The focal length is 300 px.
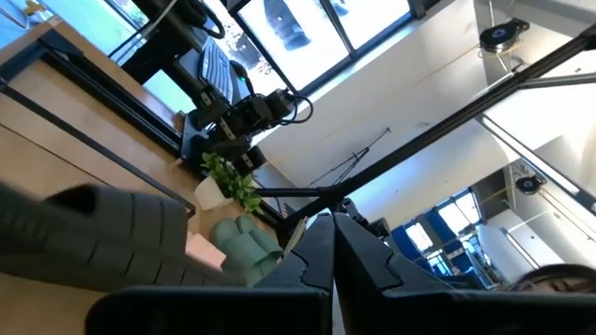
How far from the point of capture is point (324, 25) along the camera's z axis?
10.683 feet

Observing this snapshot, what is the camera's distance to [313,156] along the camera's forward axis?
12.203ft

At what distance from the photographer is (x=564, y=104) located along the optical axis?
2.76 metres

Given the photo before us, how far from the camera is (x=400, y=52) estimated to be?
3.26 metres

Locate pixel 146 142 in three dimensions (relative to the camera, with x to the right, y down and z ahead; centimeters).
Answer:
(-33.0, -5.6, 66.4)

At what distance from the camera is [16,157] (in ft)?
1.32

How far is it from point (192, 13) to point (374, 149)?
125.52 inches

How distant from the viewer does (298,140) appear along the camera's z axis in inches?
141.06

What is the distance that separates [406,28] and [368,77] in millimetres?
641

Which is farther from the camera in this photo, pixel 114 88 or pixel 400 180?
pixel 400 180

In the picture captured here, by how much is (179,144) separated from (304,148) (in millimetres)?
2937

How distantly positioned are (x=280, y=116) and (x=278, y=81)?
300.0 cm

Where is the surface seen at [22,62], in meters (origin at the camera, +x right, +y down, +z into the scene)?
(-0.434, -0.166, 0.480)

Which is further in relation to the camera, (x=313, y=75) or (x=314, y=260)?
(x=313, y=75)

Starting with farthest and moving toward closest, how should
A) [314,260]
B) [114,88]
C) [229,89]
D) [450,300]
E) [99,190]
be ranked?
[229,89] > [114,88] > [99,190] > [314,260] > [450,300]

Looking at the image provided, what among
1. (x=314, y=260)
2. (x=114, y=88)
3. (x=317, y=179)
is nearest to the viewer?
(x=314, y=260)

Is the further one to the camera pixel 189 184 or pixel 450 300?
pixel 189 184

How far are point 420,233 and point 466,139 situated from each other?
1.22 metres

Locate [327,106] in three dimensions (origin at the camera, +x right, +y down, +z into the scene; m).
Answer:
(0.328, -0.688, 3.435)

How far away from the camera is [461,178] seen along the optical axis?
3.28 metres

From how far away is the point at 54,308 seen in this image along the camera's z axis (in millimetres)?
343

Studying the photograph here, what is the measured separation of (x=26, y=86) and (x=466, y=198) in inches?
168.04

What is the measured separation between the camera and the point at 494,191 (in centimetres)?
380.2
